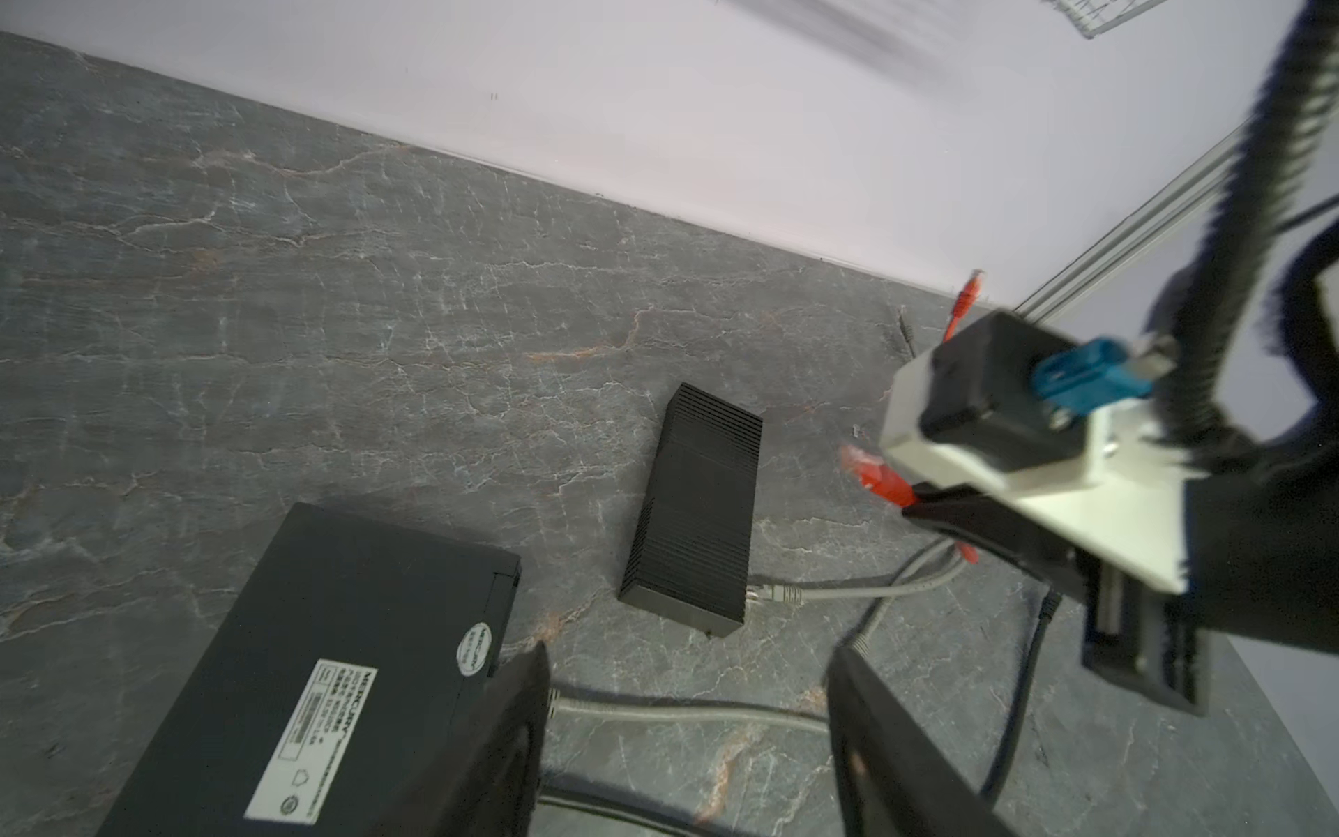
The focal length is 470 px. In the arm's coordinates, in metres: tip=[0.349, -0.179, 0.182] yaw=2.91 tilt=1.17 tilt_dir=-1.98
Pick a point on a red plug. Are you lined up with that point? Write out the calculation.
Red plug: at (877, 478)
Where the gripper would land if lowered straight down: (532, 756)
Offset right in the image: about 0.123 m
Offset up in the image: about 0.096 m
Image right, in the arm's axes = (cos(yaw), sin(yaw)) = (cos(2.91), sin(2.91)) = (-0.973, 0.230)
Image up, in the arm's axes = (-sin(yaw), cos(yaw)) = (-0.230, -0.973)
Move = offset right * image right + offset up * image up = 0.123 * (-0.973, 0.230) + 0.096 * (-0.230, -0.973) = (-0.142, -0.065) m
New position = tip + move = (0.349, -0.179) + (-0.142, -0.065) = (0.207, -0.244) m
Distance to move = sqrt((-0.142)^2 + (-0.065)^2) = 0.156 m
Lined up (within 0.02 m)? 0.156 >= 0.02, so no
